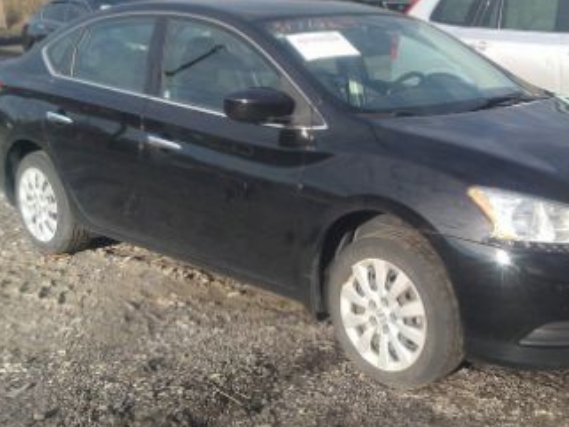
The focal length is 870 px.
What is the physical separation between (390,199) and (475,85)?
1.29 metres

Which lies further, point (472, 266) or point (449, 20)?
point (449, 20)

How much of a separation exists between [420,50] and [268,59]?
0.98m

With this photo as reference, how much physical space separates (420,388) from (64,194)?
2.73 metres

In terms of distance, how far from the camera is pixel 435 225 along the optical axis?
3.47 metres

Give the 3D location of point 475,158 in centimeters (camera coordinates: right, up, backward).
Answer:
(80, 23, -355)

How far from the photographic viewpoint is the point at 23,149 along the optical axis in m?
5.81

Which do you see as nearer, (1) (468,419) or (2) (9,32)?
(1) (468,419)

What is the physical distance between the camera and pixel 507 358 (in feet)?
11.1

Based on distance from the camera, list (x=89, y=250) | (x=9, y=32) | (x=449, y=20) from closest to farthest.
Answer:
(x=89, y=250), (x=449, y=20), (x=9, y=32)

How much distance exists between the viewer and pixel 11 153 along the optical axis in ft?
19.3

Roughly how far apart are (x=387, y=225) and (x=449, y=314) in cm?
47

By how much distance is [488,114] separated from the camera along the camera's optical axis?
13.6 ft

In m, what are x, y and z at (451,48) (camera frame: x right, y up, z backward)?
(0.96, 0.95, -4.93)

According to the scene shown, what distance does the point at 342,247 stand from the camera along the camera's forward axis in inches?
153

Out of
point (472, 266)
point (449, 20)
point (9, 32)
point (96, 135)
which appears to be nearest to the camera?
point (472, 266)

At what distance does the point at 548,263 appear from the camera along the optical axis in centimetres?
325

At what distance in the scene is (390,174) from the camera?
11.9 ft

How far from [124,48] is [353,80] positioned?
1.52 meters

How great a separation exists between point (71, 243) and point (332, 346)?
211cm

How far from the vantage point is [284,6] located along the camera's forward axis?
15.7ft

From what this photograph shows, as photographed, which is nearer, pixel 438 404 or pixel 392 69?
pixel 438 404

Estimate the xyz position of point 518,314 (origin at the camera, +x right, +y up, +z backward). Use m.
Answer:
(0.91, -0.39, -3.30)
